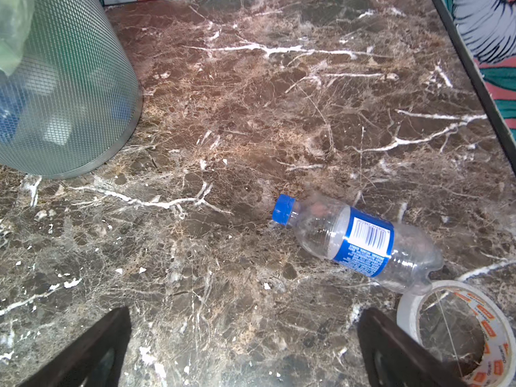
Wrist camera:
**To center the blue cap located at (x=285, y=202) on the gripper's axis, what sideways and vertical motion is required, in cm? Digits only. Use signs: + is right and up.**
[4.8, -3.5]

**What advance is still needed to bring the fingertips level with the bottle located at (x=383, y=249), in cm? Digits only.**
10.1

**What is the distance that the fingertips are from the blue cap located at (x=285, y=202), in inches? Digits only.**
6.4

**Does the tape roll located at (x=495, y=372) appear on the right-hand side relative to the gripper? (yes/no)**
Yes.

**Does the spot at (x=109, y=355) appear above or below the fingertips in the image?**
Below.

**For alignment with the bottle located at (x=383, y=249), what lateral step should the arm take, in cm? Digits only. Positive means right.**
13.0

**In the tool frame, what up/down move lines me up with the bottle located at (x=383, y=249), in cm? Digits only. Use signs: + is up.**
-5.2

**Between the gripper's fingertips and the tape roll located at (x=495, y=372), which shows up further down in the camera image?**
The tape roll located at (x=495, y=372).

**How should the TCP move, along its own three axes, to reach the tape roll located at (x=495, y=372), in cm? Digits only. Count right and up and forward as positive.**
[23.1, -14.4, 5.2]

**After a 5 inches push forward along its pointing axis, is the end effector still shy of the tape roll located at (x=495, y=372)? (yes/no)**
No.

